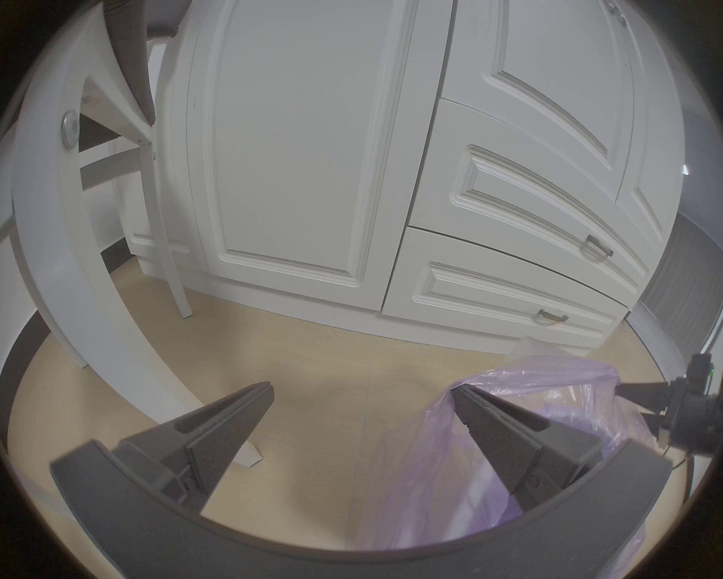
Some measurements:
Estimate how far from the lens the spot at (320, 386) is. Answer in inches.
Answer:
~12.8 inches
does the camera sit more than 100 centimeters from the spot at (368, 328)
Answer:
No
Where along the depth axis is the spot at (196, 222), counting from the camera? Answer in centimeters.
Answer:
~30.8 centimeters
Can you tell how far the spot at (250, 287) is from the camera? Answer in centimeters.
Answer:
~39.8 centimeters
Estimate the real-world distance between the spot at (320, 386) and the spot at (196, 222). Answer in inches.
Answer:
~15.8 inches
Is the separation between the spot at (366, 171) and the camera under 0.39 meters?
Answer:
Yes
